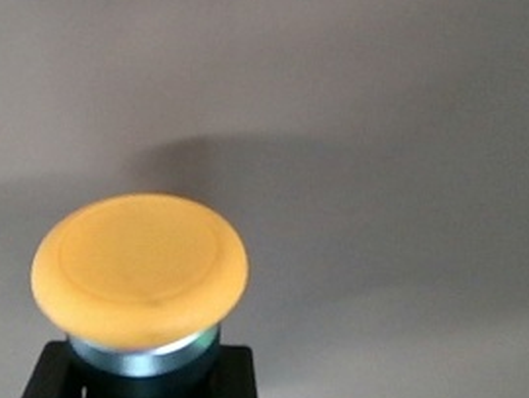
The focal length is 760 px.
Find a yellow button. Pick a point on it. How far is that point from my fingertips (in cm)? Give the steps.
Where the fingertips would meet: at (152, 391), depth ~ 16.4 cm
Yellow button: at (140, 269), depth ~ 13.5 cm
Forward = object depth - fingertip depth = 13.5 - 16.4 = -2.9 cm
Right of the fingertips ~ 0.0 cm
Down from the fingertips ~ -3.2 cm
Straight-line distance = sqrt(forward**2 + right**2 + down**2) = sqrt((-2.9)**2 + 0.0**2 + (-3.2)**2) = 4.3 cm
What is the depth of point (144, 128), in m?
0.180
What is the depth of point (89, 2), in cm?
16.6
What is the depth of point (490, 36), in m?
0.175
